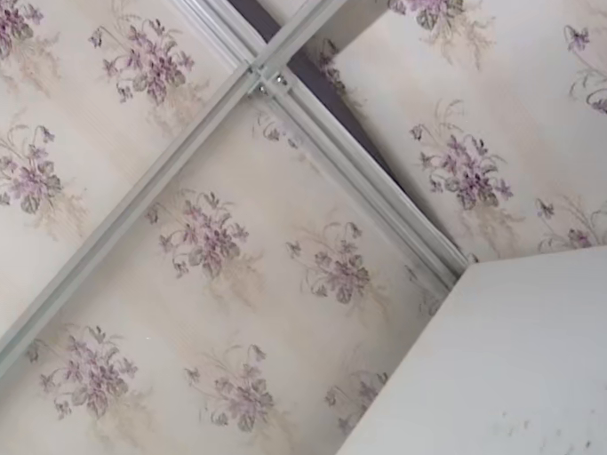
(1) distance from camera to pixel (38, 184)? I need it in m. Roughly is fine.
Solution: 0.71 meters
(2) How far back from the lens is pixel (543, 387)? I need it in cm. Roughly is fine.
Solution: 63 centimeters
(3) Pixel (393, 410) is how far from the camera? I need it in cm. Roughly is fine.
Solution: 76 centimeters
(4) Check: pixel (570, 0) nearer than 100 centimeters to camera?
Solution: yes
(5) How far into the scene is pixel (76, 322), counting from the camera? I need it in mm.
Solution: 708 millimeters
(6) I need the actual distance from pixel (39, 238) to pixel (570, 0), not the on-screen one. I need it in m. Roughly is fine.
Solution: 0.59 meters
